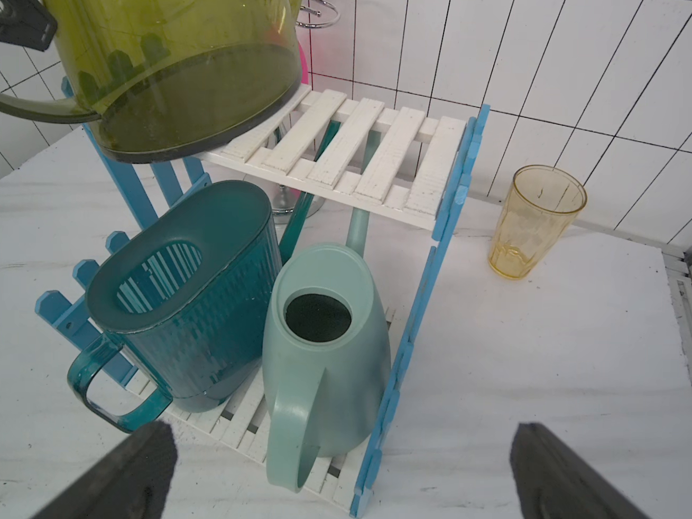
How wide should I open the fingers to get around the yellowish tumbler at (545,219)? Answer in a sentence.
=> The estimated width of the yellowish tumbler at (545,219) is 7.9 cm.
